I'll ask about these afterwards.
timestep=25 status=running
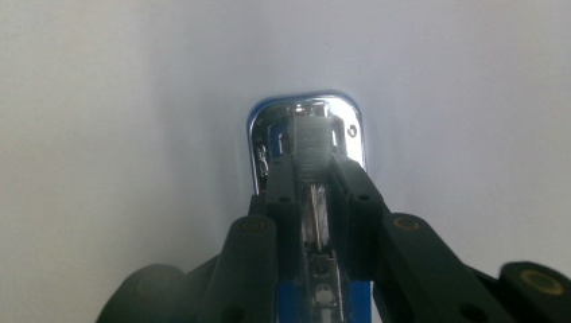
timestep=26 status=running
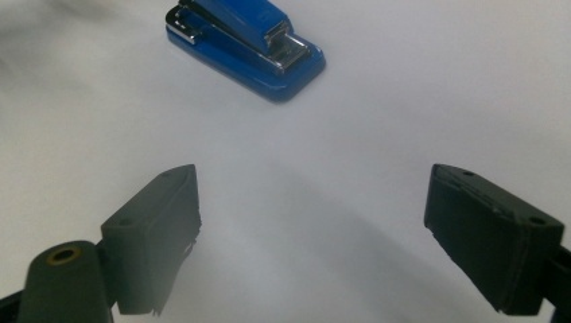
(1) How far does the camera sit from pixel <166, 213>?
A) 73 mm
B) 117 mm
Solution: A
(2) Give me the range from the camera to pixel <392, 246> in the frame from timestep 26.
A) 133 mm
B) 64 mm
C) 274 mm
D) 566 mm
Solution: A
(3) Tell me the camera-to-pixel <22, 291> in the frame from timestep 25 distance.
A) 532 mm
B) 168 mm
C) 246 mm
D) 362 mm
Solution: B
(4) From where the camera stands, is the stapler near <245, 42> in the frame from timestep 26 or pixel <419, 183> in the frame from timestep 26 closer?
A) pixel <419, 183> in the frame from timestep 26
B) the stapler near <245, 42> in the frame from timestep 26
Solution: A
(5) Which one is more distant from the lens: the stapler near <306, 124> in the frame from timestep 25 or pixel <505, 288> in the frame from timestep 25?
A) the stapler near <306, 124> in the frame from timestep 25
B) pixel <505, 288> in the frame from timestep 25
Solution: A
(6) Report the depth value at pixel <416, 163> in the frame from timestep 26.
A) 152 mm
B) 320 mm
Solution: A
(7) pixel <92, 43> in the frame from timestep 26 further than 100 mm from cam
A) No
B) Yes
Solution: B
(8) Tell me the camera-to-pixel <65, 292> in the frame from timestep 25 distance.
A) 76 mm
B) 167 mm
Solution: B
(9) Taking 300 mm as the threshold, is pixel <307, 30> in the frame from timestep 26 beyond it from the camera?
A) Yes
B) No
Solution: B
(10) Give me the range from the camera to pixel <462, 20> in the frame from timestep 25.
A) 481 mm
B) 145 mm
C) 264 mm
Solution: B
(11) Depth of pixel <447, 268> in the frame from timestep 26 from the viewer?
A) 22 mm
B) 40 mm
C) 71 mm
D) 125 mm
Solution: D
